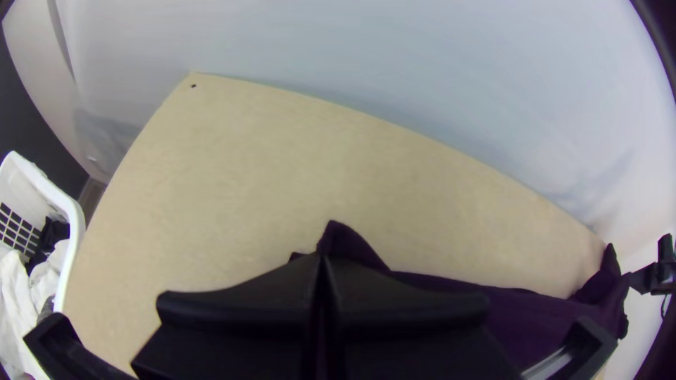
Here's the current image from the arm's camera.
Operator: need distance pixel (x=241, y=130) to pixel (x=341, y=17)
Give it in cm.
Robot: 15.3 cm.
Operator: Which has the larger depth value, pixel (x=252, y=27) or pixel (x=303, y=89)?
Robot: Pixel (x=303, y=89).
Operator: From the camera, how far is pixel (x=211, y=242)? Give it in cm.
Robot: 17.9 cm.
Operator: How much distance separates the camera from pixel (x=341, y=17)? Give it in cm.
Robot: 18.9 cm.
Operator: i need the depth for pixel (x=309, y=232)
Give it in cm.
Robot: 19.8 cm.
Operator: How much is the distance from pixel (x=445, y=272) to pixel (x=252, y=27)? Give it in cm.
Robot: 31.9 cm.
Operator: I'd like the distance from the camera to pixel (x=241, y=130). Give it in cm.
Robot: 23.2 cm.
